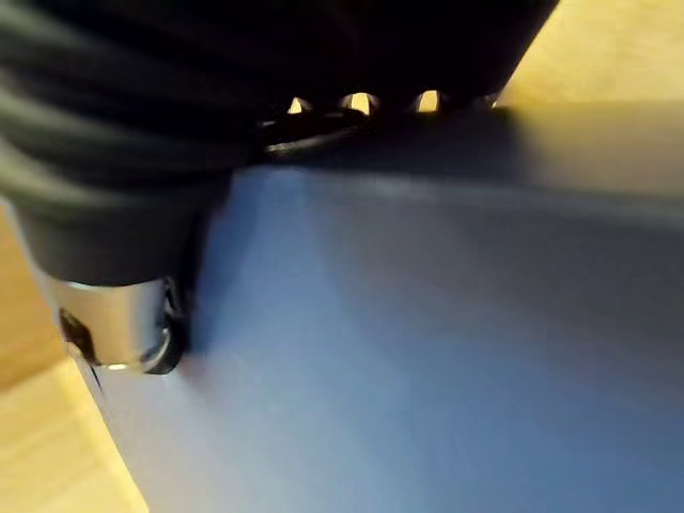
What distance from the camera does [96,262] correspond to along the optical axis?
0.075 meters

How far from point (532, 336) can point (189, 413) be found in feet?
0.452

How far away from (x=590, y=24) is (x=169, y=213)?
0.521 feet

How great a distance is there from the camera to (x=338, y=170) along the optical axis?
6.6 cm

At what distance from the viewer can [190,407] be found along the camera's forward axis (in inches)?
5.34

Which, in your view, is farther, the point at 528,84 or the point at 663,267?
the point at 528,84

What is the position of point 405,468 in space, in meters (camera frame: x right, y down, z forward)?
(0.023, 0.064, 0.102)

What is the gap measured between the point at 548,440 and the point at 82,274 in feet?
0.383

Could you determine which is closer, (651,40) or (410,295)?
(410,295)

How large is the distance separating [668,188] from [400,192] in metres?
0.038

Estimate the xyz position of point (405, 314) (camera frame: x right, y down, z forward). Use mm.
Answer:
(19, 12, 84)

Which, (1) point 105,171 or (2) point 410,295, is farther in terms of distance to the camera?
(2) point 410,295

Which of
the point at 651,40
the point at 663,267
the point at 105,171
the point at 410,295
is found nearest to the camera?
the point at 663,267

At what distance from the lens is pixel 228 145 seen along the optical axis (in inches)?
2.65

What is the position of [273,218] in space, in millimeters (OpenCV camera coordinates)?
(-14, -11, 73)

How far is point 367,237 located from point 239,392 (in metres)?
0.086

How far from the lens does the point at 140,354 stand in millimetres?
101

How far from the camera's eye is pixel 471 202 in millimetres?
49

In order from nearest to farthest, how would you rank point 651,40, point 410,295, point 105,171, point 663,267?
point 663,267, point 105,171, point 410,295, point 651,40

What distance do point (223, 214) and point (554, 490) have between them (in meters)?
0.106

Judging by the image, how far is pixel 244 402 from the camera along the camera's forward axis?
12.5cm

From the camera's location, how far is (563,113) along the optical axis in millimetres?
88

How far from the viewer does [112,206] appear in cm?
6.5
